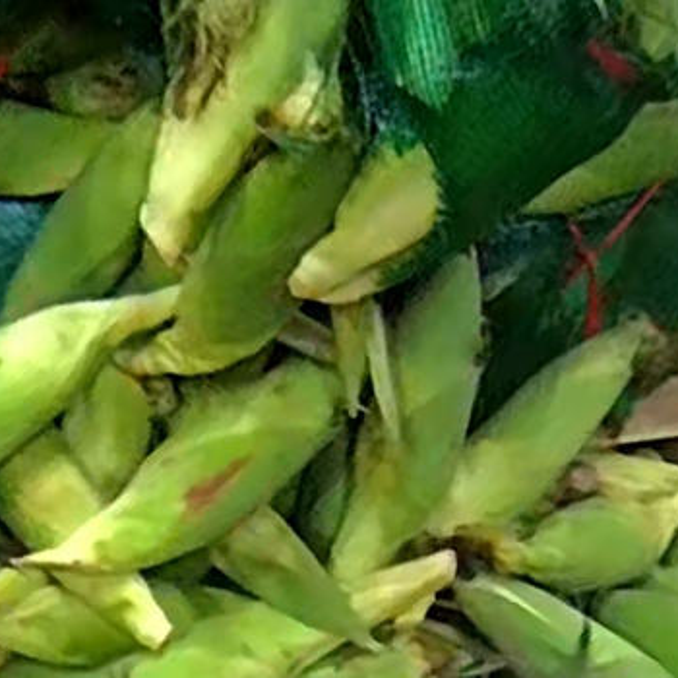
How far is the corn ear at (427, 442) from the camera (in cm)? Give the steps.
Edge pixels: (462, 255), (371, 572)
Physical span ≈ 24.5 cm
Span in pixels = √((462 − 371)² + (572 − 255)²) = 330 px
Focal length ≈ 1080 px
Depth = focal length × physical span / span in pixels = 1080 × 24.5 / 330 = 80.2 cm
